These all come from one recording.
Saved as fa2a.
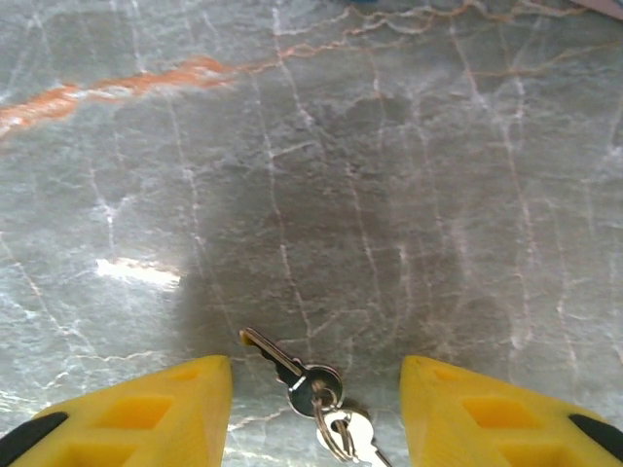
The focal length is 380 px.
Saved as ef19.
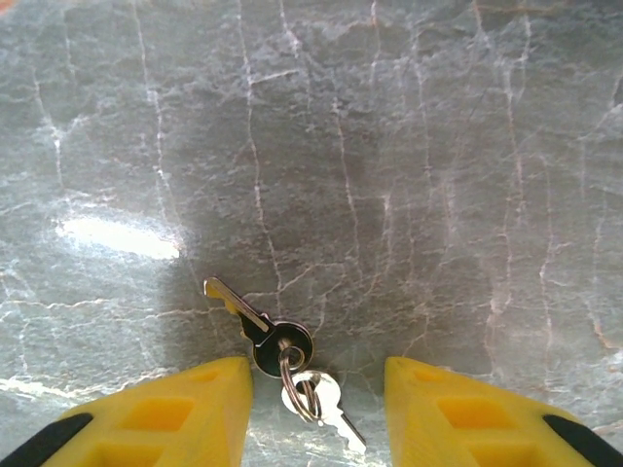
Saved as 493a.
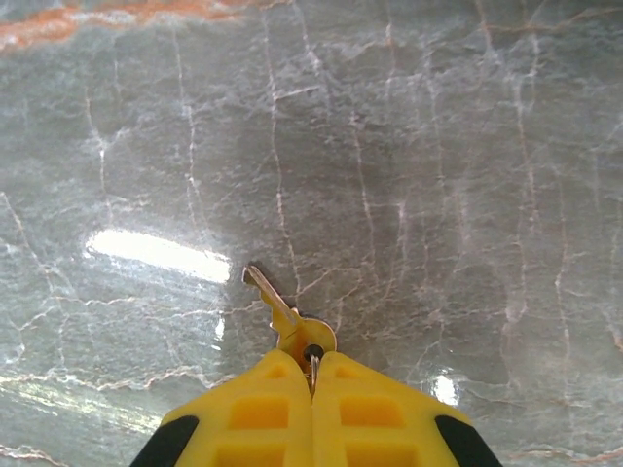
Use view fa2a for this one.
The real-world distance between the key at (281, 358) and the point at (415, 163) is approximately 5.6 cm.
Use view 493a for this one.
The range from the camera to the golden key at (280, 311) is 9.1 cm.
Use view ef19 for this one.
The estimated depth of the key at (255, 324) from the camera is 8.6 cm.
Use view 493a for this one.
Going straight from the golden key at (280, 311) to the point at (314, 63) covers 5.6 cm.
